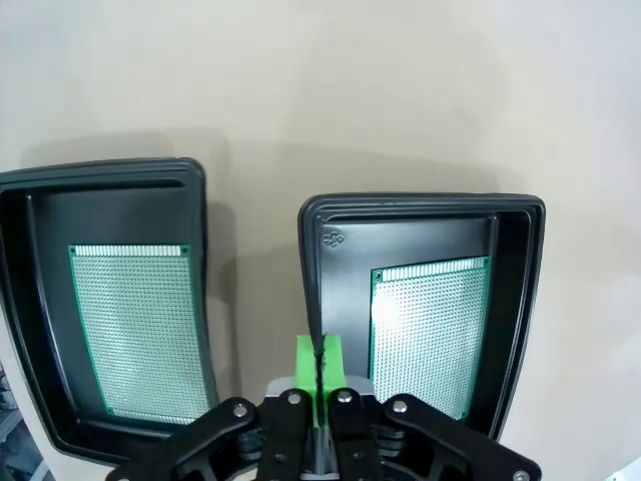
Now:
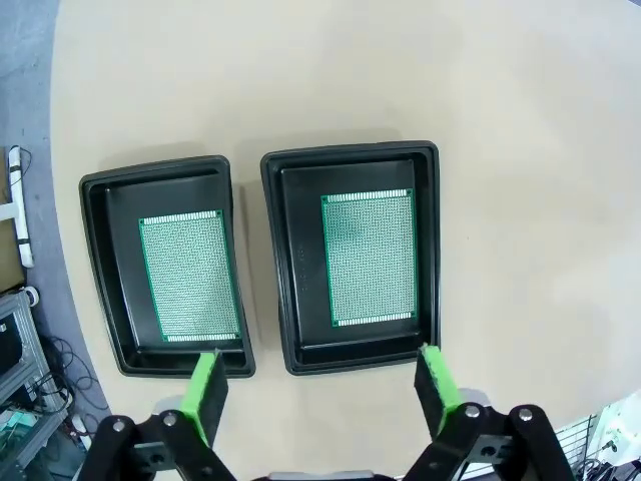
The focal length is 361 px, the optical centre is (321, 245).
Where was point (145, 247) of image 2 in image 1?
[78, 287]
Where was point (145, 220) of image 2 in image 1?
[78, 249]
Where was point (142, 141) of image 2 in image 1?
[83, 128]
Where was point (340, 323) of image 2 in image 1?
hidden
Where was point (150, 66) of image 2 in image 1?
[109, 17]
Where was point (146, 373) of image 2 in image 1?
[87, 456]
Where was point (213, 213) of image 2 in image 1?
[177, 250]
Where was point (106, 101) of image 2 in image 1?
[44, 67]
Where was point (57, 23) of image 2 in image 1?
out of view
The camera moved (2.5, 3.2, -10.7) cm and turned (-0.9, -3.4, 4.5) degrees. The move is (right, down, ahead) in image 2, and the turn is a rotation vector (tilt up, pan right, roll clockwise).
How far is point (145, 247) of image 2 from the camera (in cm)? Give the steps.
Same point in image 1: (78, 287)
Lens distortion: too large to triangulate
Depth by eye ≈ 30.1 cm
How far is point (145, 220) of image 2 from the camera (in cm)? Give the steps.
Same point in image 1: (78, 249)
Lens distortion: too large to triangulate
Depth by eye ≈ 29.6 cm
